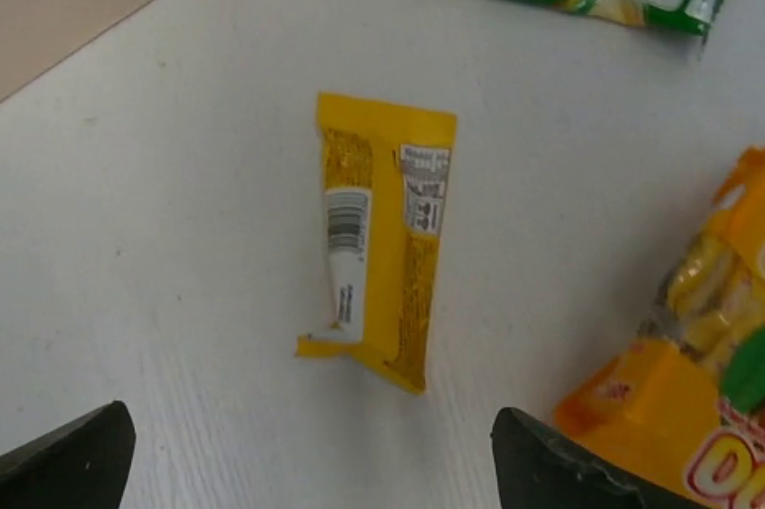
Prompt: Estimate the distance between the fingertips and the small flat yellow foil wrapper. Measure in centimetres. Number only.
Response: 14.9

Prompt: Is the puffy orange snack bag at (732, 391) left or right of the gripper, and by how much? Measure in centimetres. Number only. Count left as positive.
Response: -15.1

Prompt: Find the distance between the puffy orange snack bag and the camera. Measure in centimetres. Number only.
Response: 23.4

